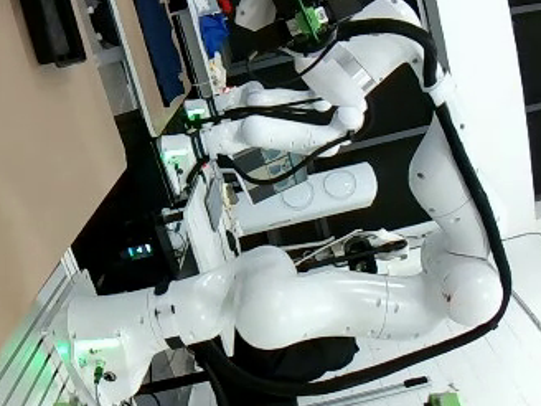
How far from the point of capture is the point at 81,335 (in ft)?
3.016

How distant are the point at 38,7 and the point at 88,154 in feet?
0.773

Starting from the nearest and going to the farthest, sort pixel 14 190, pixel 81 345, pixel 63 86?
pixel 14 190 < pixel 63 86 < pixel 81 345

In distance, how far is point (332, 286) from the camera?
3.006 ft

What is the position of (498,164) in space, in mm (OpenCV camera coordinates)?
(1926, -345, 4795)

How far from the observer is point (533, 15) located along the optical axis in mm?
4600

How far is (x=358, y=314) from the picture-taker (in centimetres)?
91.3

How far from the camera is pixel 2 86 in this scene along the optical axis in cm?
62.2

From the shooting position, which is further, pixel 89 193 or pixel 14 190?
pixel 89 193

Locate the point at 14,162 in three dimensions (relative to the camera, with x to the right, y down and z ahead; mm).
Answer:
(-280, -47, 614)

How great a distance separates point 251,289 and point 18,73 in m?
0.467

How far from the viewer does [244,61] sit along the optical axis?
474.9 centimetres

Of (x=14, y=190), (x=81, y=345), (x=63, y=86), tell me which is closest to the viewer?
(x=14, y=190)

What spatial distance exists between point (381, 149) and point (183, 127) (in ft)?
9.654

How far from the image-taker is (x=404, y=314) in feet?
3.032

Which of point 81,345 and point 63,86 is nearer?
point 63,86

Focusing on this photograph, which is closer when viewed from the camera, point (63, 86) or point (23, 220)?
point (23, 220)

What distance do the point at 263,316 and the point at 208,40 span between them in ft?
11.979

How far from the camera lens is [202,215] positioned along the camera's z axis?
2.295 meters

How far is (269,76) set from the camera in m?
4.798

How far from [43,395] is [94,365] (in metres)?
0.125

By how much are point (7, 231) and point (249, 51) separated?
4.467 metres

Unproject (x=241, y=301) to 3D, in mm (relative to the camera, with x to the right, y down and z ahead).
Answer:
(-45, 153, 924)
